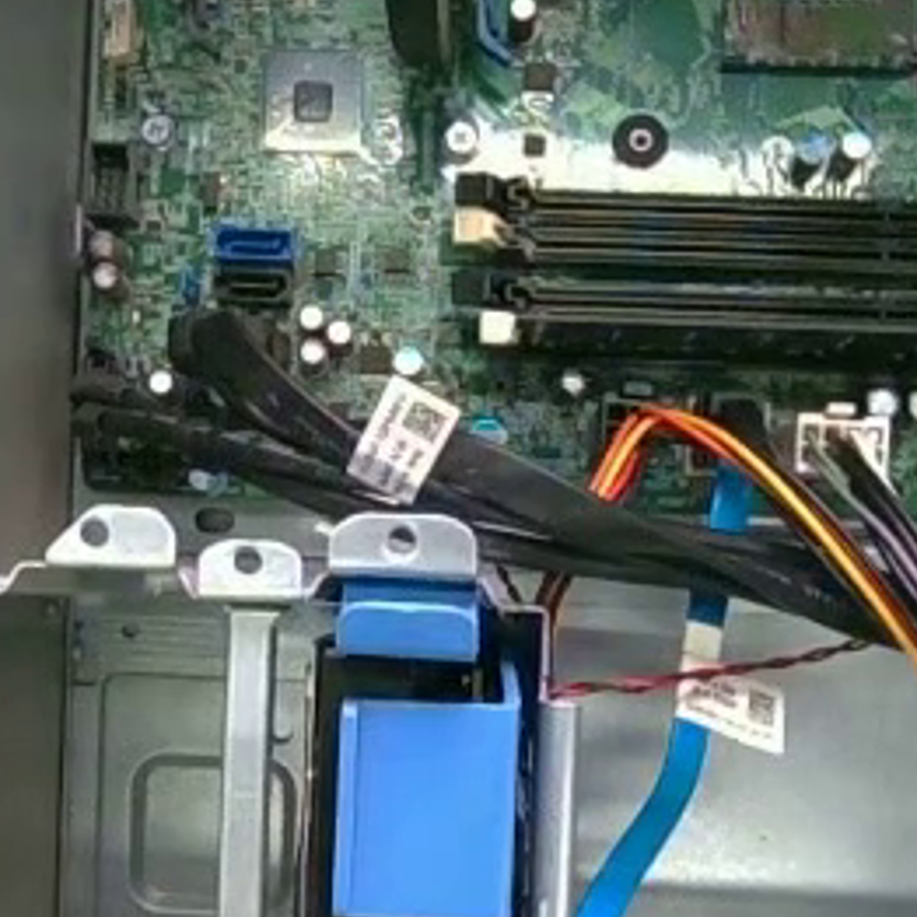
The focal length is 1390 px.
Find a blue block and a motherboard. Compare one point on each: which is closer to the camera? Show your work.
Blue block: pixel (428, 771), depth ≈ 16.4 cm
Motherboard: pixel (537, 82), depth ≈ 30.2 cm
Depths: 16.4 < 30.2
Closer to the camera: blue block
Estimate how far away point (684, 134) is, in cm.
30.2
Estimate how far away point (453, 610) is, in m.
0.16
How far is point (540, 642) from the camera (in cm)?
17.5
